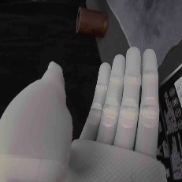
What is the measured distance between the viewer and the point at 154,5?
165mm

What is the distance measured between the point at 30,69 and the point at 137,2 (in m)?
0.711

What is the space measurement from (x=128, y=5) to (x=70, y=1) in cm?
119.4

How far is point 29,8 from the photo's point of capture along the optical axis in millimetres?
942

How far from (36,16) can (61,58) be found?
0.575m

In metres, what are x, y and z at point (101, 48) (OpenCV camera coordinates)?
(0.045, -0.142, 0.434)

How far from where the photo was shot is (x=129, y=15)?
0.245 m

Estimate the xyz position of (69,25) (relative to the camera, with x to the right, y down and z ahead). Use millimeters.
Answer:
(-210, -532, 981)

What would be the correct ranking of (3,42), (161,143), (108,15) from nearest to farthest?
(161,143), (108,15), (3,42)

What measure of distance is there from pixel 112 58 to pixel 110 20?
0.117 meters

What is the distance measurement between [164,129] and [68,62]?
74.8 centimetres

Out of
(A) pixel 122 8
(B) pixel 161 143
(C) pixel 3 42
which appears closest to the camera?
(B) pixel 161 143

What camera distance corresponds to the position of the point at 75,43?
2.962 feet

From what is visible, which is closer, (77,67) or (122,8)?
(122,8)

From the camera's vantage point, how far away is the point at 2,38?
0.705 meters

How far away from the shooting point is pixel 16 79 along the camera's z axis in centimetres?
60.4

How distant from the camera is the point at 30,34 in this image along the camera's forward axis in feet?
2.641

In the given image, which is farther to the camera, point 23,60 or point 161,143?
point 23,60

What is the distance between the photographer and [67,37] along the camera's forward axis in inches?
35.70

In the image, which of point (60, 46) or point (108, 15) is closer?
point (108, 15)

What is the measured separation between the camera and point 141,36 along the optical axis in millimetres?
210

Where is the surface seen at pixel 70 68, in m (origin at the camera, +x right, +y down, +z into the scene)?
(-0.153, -0.139, 0.781)

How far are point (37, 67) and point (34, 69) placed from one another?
0.025 m
